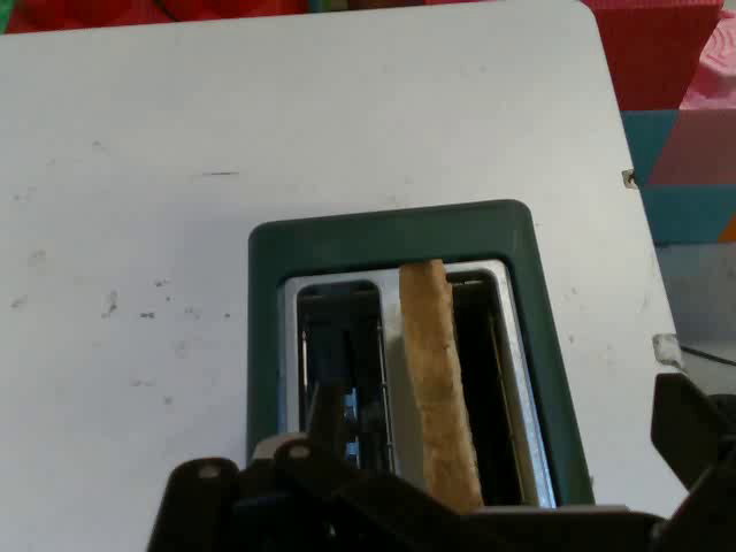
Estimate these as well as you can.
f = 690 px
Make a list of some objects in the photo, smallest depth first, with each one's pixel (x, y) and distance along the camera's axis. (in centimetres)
- bread slice: [450, 461], 20.9 cm
- red plastic object: [652, 48], 80.7 cm

